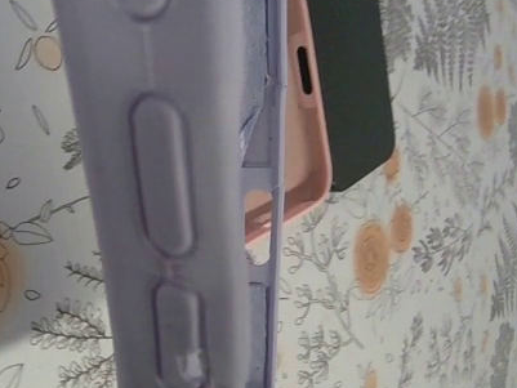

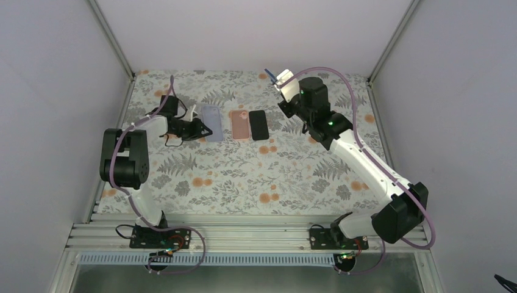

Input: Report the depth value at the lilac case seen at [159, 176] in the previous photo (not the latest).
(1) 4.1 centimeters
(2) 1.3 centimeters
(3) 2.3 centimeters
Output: 1
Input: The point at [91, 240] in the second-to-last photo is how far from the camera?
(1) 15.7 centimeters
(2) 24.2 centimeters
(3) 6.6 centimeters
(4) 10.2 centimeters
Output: 1
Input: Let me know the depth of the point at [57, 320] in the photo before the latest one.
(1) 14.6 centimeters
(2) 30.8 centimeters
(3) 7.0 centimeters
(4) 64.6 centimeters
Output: 1
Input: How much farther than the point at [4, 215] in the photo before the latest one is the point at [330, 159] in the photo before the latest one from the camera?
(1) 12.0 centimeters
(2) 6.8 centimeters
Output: 1
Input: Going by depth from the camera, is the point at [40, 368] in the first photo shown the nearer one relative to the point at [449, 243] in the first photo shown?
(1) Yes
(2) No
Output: 1
